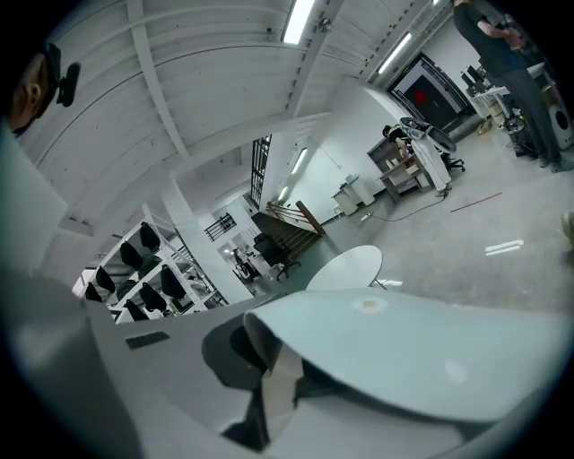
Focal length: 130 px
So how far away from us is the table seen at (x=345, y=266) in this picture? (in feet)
about 2.5 ft
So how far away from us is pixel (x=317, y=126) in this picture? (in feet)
about 10.5 ft
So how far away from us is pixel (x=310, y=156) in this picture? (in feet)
about 13.5 ft
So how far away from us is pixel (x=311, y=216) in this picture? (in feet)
about 13.2 ft
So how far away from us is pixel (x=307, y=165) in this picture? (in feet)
about 14.6 ft
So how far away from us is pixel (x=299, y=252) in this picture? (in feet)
about 12.6 ft
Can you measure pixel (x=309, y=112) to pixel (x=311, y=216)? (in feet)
about 8.9 ft
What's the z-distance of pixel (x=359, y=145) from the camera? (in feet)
about 9.0 ft
